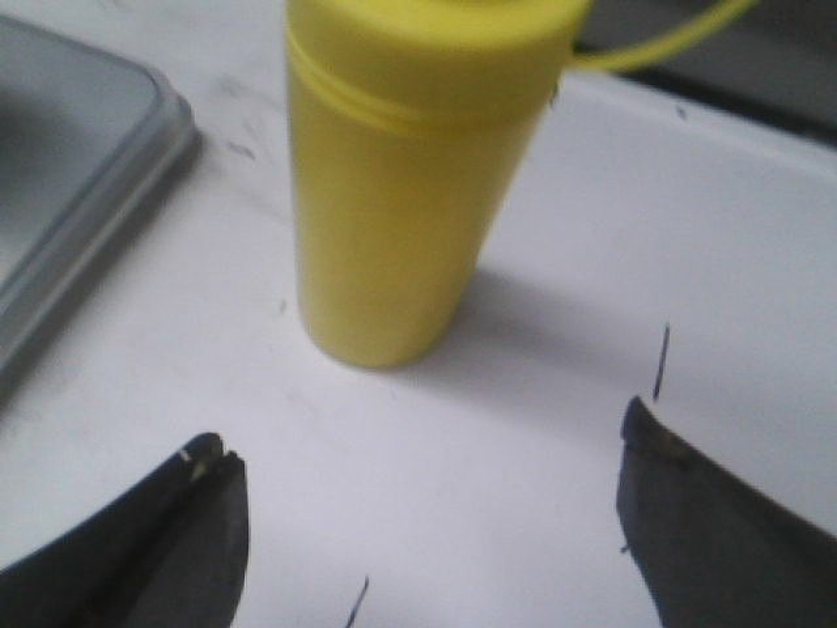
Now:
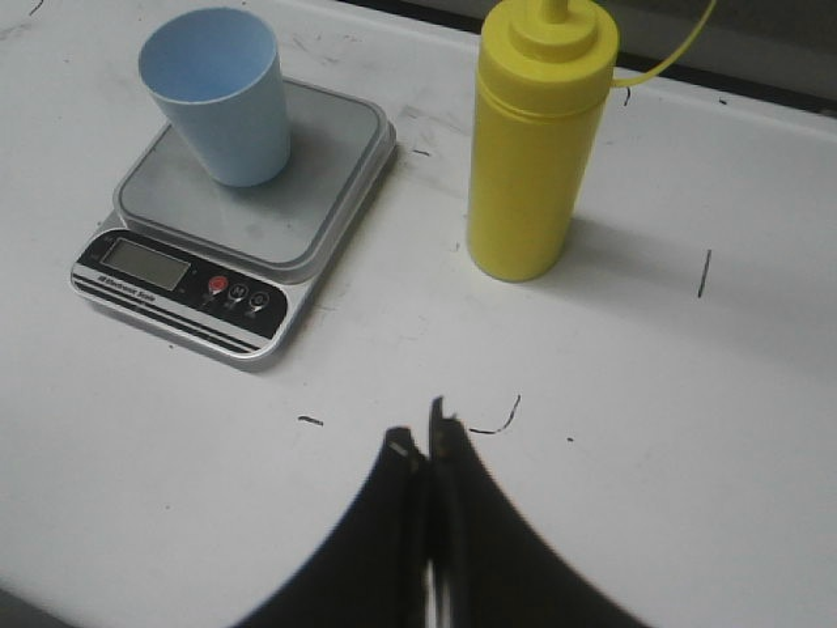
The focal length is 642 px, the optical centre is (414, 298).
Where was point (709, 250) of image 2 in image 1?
[667, 325]
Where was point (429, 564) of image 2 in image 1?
on the gripper
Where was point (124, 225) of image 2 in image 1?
out of view
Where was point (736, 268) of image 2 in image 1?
[707, 356]
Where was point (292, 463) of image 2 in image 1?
out of view
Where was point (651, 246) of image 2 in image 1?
[585, 316]
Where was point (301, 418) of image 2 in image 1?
out of view
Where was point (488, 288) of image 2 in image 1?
[329, 381]
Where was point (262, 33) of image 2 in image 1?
out of view
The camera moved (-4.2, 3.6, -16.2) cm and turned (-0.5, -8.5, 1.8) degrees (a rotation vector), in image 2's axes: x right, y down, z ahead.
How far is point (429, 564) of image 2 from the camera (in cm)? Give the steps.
Match in image 1: it moves with the camera, so can't triangulate
Depth ≈ 9.8 cm
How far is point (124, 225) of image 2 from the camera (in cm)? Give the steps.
Match in image 1: out of view, so can't triangulate
Depth ≈ 42.0 cm
